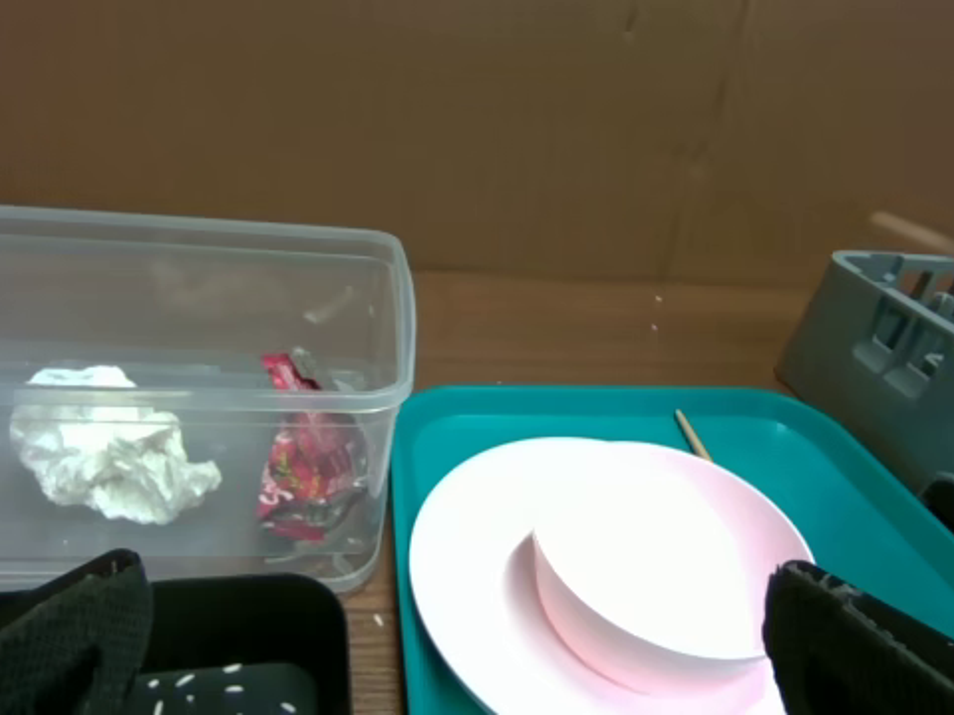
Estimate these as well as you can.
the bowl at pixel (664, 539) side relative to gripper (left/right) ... Right
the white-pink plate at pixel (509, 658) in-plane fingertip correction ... 0.020m right and 0.150m down
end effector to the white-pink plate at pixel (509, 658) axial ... 0.109m
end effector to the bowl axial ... 0.176m
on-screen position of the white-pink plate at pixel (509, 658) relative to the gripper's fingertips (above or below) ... Below
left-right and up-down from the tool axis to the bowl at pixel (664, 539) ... 0.101m right and 0.148m down
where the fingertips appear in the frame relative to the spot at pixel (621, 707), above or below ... Above
